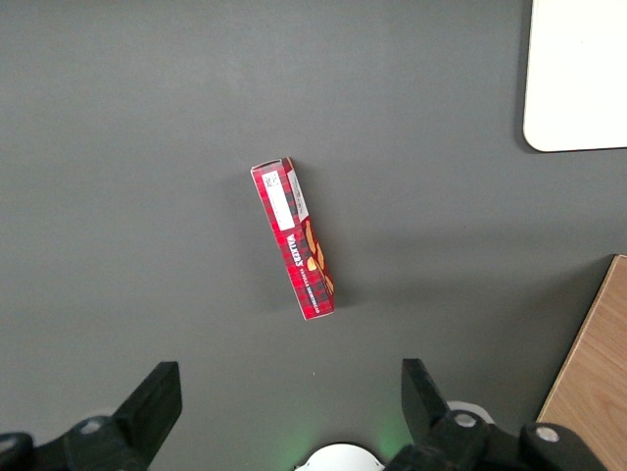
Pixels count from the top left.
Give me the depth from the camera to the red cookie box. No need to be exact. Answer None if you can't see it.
Around 486 mm
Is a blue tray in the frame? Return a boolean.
False
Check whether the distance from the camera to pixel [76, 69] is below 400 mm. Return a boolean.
False
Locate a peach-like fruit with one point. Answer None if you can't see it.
None
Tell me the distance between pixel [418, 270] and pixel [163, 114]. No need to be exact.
Around 450 mm
